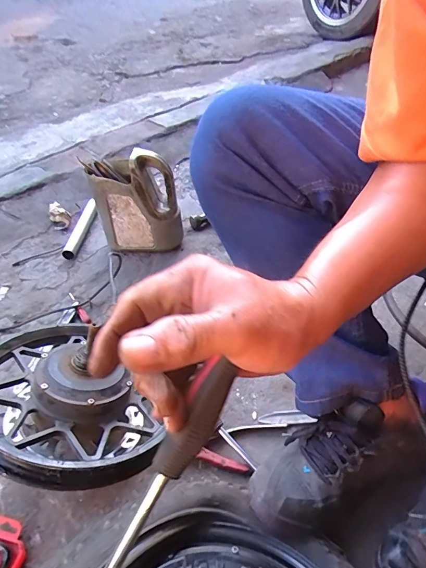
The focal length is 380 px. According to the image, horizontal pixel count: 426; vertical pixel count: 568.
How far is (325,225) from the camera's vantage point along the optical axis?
1.198 ft

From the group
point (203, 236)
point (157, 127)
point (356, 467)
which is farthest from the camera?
point (157, 127)

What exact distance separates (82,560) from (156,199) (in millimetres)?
604

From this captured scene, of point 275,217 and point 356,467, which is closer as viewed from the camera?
point 275,217

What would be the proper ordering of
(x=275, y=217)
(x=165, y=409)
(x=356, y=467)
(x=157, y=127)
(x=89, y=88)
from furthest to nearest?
1. (x=89, y=88)
2. (x=157, y=127)
3. (x=356, y=467)
4. (x=275, y=217)
5. (x=165, y=409)

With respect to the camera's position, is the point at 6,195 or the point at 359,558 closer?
the point at 359,558

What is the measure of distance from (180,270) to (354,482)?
0.357m

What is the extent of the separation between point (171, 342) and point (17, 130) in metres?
1.273

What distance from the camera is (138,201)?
0.724 meters

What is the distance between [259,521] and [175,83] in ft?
5.232

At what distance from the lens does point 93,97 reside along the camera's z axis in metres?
1.511

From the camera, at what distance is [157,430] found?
46.8 centimetres

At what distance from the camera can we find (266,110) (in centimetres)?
33.3

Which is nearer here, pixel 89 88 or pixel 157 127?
pixel 157 127

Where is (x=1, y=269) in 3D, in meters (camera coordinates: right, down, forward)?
(-0.435, -0.030, 0.780)

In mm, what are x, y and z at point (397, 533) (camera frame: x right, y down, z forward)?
(197, 267, 406)

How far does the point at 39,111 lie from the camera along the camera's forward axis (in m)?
1.339

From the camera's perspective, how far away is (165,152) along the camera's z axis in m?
1.127

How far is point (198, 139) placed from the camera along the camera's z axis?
367mm

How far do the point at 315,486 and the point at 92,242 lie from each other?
2.139 ft

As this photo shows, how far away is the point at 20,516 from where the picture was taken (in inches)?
18.43

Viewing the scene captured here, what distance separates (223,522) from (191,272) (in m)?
0.332

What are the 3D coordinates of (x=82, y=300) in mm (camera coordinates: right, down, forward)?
(-245, 31, 711)
